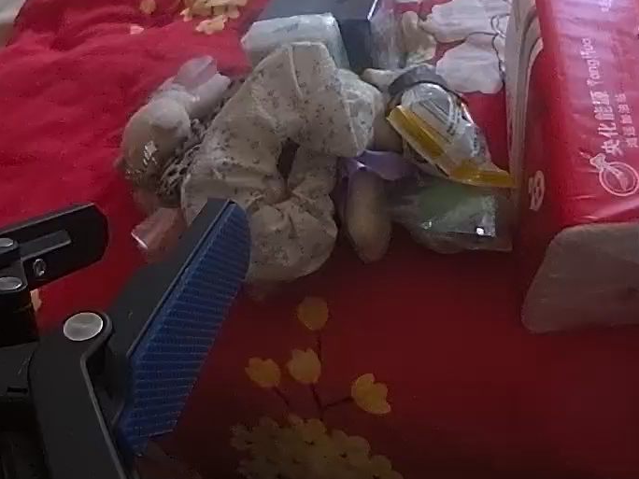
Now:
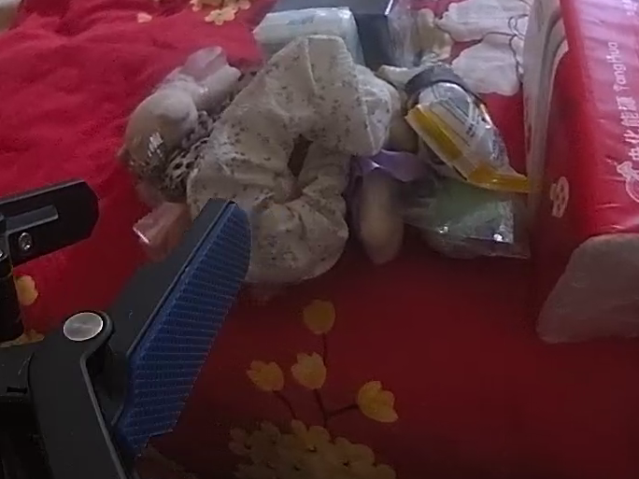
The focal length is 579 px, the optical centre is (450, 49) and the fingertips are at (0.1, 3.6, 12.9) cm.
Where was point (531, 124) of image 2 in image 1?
[512, 121]
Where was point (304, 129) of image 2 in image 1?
[291, 132]
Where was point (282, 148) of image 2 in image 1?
[270, 152]
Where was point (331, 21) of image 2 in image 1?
[314, 27]
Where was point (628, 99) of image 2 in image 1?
[602, 93]
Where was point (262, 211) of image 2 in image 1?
[253, 212]
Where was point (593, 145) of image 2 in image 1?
[567, 139]
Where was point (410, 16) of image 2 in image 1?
[393, 19]
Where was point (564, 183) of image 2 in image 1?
[540, 177]
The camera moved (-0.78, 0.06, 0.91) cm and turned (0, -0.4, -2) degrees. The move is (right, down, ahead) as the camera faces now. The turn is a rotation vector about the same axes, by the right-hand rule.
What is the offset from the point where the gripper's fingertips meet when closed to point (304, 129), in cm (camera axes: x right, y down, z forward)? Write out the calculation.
Match in image 1: (291, 132)
Lens distortion: too large to triangulate
Estimated depth ≈ 23.3 cm
Right of the camera = (x - centre x) × depth / focal length = (304 - 450) × 23.3 / 579 = -5.9 cm
Down from the camera = (y - centre y) × depth / focal length = (129 - 49) × 23.3 / 579 = 3.2 cm
Offset = (right, down, depth) - fingertips = (-5.9, 3.2, 23.3) - (0.1, 3.6, 12.9) = (-6.0, -0.4, 10.4) cm
Would closing now pinch that exact spot? no
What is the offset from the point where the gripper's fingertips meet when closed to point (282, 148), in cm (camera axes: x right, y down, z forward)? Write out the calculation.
Match in image 1: (270, 152)
Lens distortion: too large to triangulate
Estimated depth ≈ 23.2 cm
Right of the camera ≈ -7.0 cm
Down from the camera ≈ 4.2 cm
Offset = (right, down, depth) - fingertips = (-7.0, 4.2, 23.2) - (0.1, 3.6, 12.9) = (-7.1, 0.6, 10.3) cm
Would closing now pinch that exact spot? no
